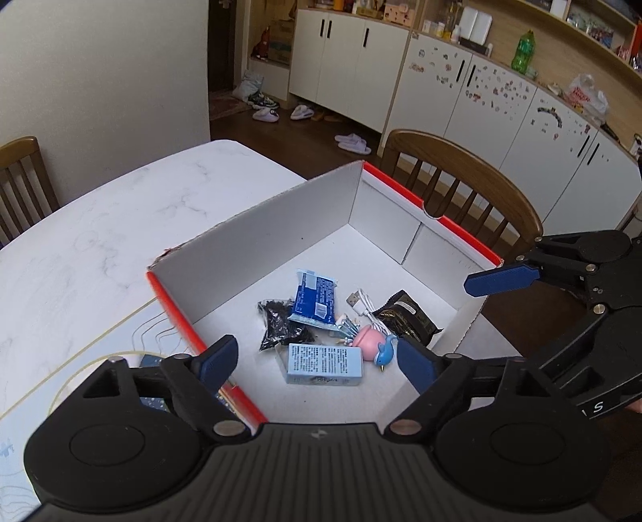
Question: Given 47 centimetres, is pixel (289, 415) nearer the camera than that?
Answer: Yes

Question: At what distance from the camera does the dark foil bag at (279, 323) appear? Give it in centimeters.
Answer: About 29.8 centimetres

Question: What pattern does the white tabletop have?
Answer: It has a marble-like pattern with thin grey veins.

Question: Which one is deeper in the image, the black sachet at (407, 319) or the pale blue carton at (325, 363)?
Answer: The black sachet

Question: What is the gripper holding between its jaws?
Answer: Nothing, as far as can be seen

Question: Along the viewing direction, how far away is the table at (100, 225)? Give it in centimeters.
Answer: About 37.8 centimetres

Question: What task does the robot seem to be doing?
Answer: It seems to be picking small items out of an open box or packing them into it.

